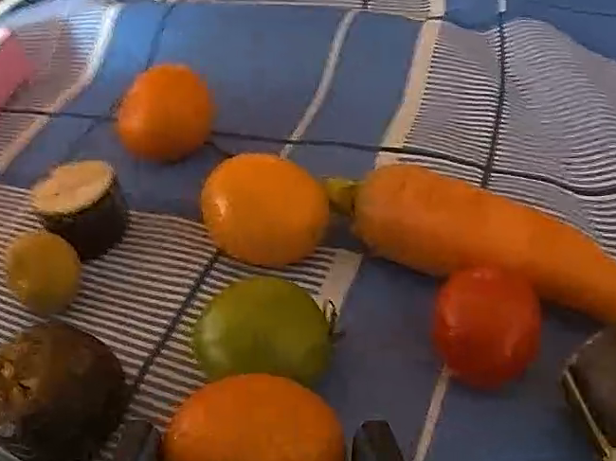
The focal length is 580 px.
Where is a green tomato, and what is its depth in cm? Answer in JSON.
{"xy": [270, 327], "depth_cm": 13.7}
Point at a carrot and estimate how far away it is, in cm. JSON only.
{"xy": [434, 223], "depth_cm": 15.4}
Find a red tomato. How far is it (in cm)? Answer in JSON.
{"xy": [486, 322], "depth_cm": 13.3}
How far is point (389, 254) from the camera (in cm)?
16.8
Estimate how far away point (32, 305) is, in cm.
17.6
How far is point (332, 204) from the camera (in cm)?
17.9
